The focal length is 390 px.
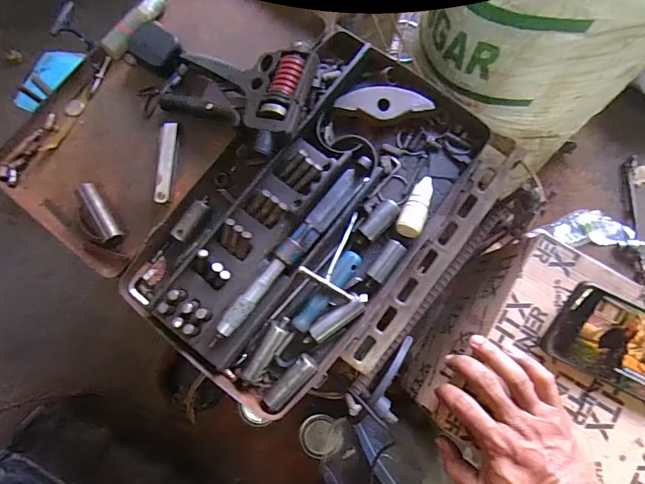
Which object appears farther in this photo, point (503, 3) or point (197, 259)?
point (503, 3)

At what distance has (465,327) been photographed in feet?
1.451

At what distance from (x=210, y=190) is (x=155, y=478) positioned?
0.529 metres

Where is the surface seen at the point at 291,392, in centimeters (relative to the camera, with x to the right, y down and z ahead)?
(-2.8, 13.9, 36.4)

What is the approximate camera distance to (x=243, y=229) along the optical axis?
14.56 inches

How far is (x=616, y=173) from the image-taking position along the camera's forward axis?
77.3 centimetres

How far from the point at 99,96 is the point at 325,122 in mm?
253

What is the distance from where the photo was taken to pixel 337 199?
393 mm

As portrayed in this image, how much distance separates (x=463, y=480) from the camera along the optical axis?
356 mm

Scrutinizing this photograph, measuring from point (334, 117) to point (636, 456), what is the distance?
17.19 inches

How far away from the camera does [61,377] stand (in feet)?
2.413

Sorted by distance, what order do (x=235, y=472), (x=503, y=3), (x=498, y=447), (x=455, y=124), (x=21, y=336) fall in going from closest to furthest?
(x=498, y=447)
(x=455, y=124)
(x=503, y=3)
(x=235, y=472)
(x=21, y=336)

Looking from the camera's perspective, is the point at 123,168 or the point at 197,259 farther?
the point at 123,168

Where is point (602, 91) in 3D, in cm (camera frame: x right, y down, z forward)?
(41.2, -22.0, 57.7)

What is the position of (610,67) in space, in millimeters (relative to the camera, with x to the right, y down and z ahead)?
(377, -228, 513)

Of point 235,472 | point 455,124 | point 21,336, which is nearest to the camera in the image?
point 455,124

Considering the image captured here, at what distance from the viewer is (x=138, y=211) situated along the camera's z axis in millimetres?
407

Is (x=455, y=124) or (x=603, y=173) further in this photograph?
(x=603, y=173)

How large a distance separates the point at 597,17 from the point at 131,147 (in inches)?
21.03

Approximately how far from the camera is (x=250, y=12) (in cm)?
45.0

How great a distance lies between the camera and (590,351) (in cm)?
36.3

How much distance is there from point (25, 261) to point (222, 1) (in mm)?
624

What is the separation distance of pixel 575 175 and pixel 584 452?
0.605m
